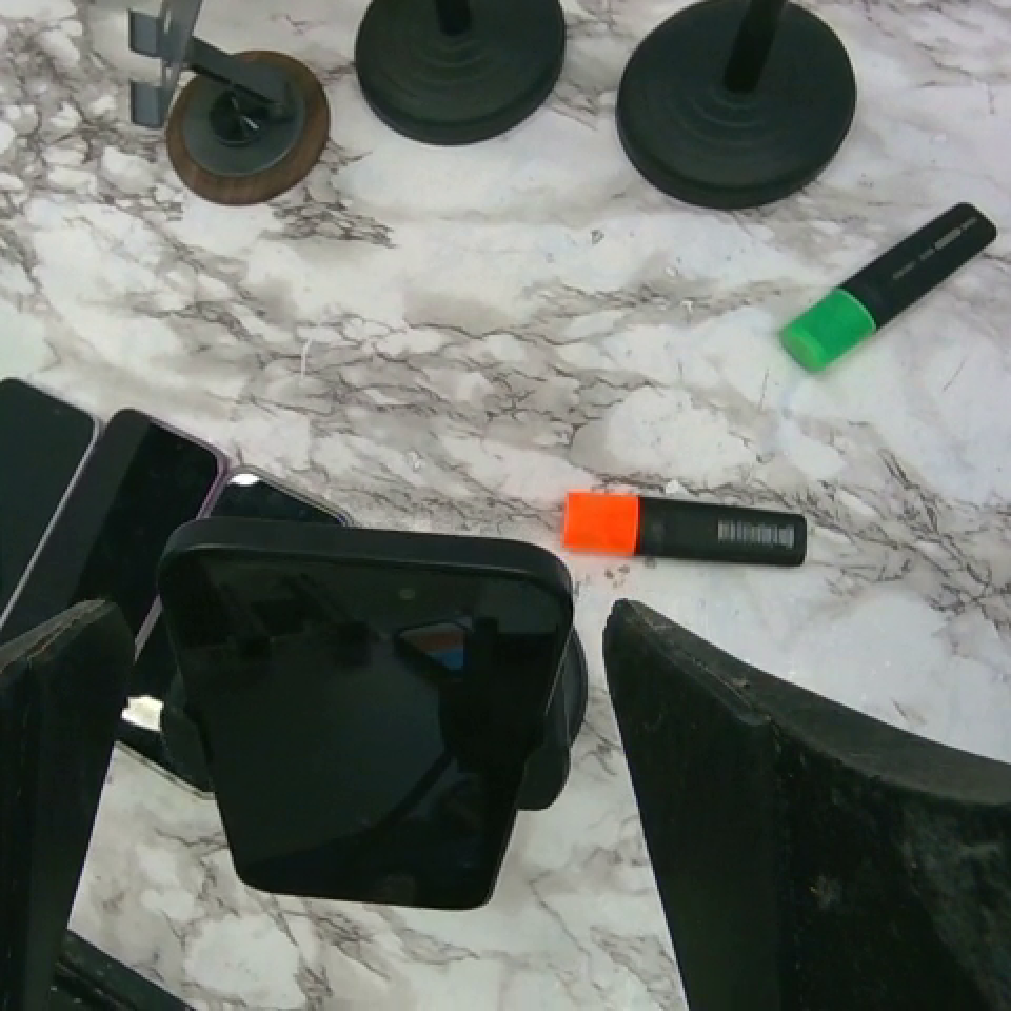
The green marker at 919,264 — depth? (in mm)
372 millimeters from the camera.
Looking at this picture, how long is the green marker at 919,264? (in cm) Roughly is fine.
I'd put the green marker at 919,264 at 11 centimeters.
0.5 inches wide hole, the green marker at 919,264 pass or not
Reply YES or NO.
NO
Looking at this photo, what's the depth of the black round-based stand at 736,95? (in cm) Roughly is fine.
40 centimeters, roughly.
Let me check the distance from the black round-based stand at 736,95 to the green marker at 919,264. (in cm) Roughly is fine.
I get 12 centimeters.
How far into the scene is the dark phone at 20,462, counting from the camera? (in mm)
Somewhere near 434 millimeters.
